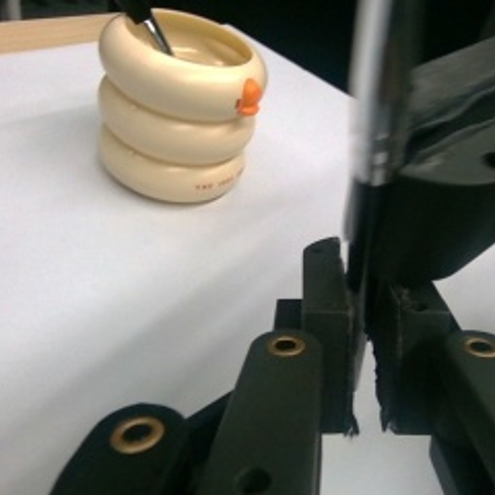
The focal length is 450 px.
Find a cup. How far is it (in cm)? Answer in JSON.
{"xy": [178, 100], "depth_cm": 25.0}
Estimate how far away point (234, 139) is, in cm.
29.0
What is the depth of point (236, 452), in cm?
5.2
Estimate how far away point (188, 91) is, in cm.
24.9
